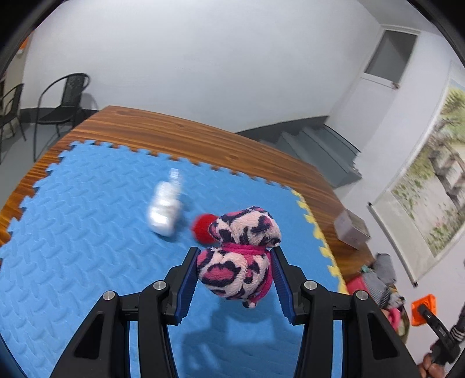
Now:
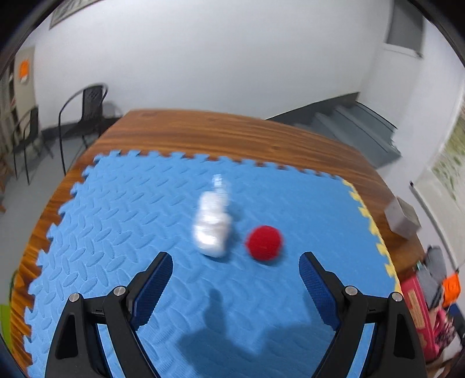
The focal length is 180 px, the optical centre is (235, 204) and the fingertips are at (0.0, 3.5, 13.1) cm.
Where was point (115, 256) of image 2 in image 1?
[80, 228]
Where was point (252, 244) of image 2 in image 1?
[197, 229]
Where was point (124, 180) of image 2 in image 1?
[95, 166]
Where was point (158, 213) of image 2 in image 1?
[121, 197]
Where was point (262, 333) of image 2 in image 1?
[212, 310]
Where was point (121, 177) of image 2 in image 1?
[93, 163]
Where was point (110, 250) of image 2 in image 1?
[77, 222]
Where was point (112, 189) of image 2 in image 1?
[84, 172]
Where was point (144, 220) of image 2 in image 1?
[109, 201]
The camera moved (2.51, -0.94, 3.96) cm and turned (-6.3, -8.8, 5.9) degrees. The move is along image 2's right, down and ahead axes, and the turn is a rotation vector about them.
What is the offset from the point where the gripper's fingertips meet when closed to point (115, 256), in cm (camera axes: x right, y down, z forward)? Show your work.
In image 1: (80, 228)
Lens distortion: too large to triangulate
Depth ≈ 15.6 cm
Right of the camera ≈ -12.9 cm
Down from the camera ≈ 5.6 cm
From the fingertips = (right, down, depth) − fingertips = (-12.9, 5.6, 15.6) − (0.0, 3.5, 13.1) = (-12.9, 2.1, 2.5) cm
Is that point where the fingertips would close? no
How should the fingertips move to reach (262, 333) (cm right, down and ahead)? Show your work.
In image 1: (212, 310)
Lens distortion: too large to triangulate
Depth ≈ 14.0 cm
Right of the camera ≈ 2.7 cm
Down from the camera ≈ 12.5 cm
From the fingertips = (right, down, depth) − fingertips = (2.7, 12.5, 14.0) − (0.0, 3.5, 13.1) = (2.7, 9.0, 0.9) cm
Is that point where the fingertips would close? no
